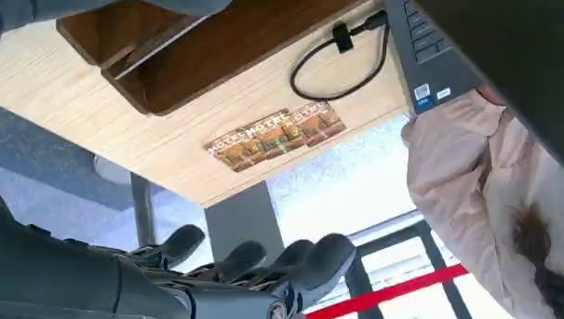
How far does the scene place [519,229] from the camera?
767 millimetres

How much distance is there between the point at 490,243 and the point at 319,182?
5.041ft

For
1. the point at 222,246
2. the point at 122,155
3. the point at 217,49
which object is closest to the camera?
the point at 217,49

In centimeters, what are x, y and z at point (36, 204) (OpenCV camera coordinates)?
(-108.8, 19.7, 167.9)

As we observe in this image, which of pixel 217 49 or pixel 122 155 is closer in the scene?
pixel 217 49

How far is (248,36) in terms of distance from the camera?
0.611ft

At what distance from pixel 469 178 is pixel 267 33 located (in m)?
0.744

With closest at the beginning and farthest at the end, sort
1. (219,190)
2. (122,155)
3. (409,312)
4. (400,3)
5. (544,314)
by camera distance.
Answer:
(400,3), (122,155), (219,190), (544,314), (409,312)

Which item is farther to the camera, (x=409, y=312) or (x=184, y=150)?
(x=409, y=312)

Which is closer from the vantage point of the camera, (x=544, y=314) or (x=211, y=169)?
(x=211, y=169)

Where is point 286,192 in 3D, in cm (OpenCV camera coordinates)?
(1.7, 19.1, 229.0)

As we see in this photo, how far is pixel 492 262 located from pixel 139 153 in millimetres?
677

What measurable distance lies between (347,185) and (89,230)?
147.3cm

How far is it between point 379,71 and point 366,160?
1.849 m

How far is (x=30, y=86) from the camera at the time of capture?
12.40 inches

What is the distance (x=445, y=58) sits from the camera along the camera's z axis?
1.431 ft

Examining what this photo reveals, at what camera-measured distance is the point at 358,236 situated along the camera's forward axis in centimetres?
327.5

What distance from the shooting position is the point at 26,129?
51.58 inches

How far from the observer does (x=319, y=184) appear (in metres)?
2.326

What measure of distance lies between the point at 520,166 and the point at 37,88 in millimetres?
793

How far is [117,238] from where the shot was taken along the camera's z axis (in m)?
2.172

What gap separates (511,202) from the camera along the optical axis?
0.783m

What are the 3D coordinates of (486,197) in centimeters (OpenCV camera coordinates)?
(39.0, 7.4, 80.7)
